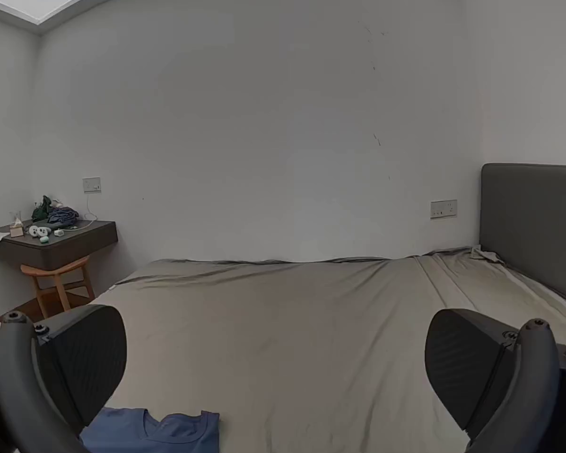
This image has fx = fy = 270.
Compute the depth of point (161, 293) in camera coordinates. Answer: 114.0 cm
Out of point (245, 27) and point (467, 299), which one is the farther away? Answer: point (245, 27)
Need to know if point (65, 112) is further from the camera than point (275, 33). Answer yes or no. Answer: yes
From where this photo was taken, how far away is point (359, 96)? Answer: 124.5 cm
